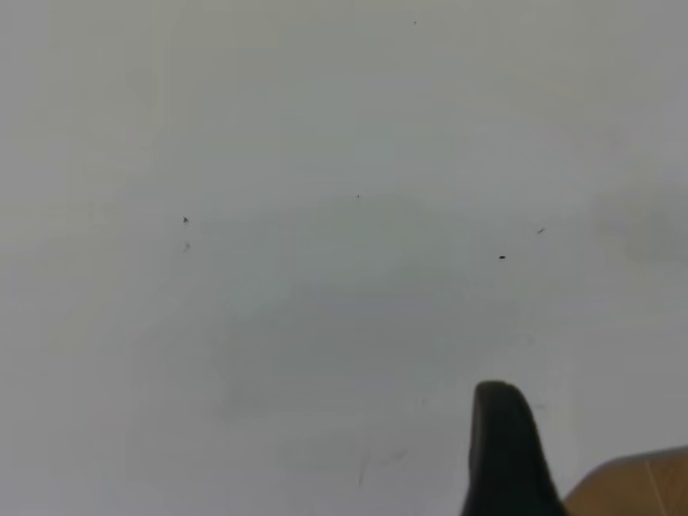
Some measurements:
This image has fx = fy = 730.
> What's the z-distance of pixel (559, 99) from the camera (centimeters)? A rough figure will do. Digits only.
51
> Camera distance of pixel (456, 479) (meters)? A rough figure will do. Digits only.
0.09
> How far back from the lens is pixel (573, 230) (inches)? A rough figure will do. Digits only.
18
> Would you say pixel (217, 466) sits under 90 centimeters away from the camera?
Yes
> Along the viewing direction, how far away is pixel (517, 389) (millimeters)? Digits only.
425
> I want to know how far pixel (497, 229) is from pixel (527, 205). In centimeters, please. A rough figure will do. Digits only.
3
